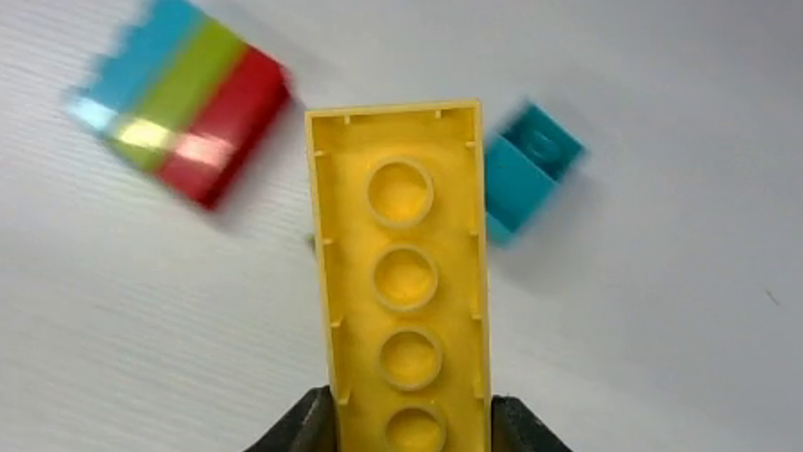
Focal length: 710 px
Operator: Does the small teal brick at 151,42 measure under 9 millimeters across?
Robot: No
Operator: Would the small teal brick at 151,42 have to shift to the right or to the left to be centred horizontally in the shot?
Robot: right
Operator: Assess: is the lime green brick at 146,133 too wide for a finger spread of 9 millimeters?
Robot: Yes
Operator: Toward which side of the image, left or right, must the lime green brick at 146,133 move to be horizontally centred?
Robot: right
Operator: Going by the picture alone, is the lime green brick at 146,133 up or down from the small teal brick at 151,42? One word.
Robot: down
